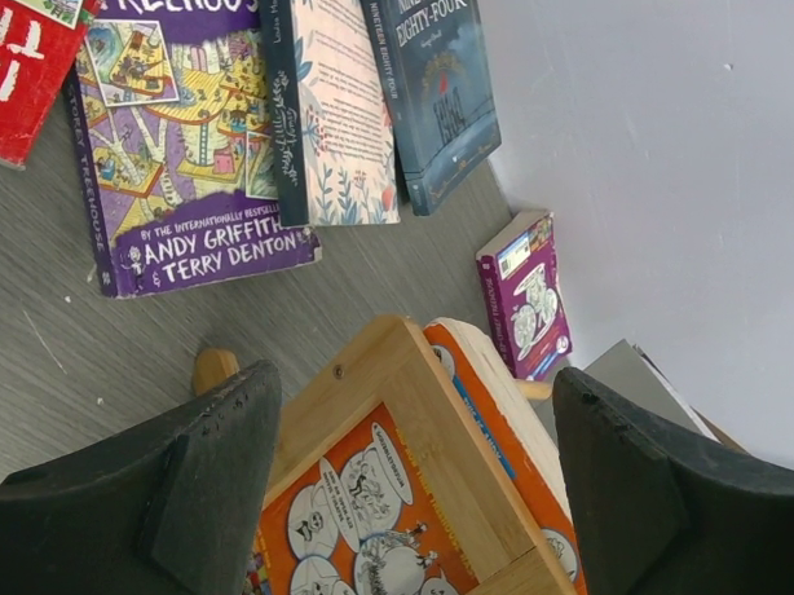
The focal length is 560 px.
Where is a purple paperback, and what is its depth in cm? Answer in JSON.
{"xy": [167, 89], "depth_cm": 28.7}
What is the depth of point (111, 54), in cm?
26.5
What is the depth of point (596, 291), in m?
0.742
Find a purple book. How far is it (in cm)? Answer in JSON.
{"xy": [517, 258], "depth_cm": 62.1}
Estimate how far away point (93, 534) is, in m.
0.065
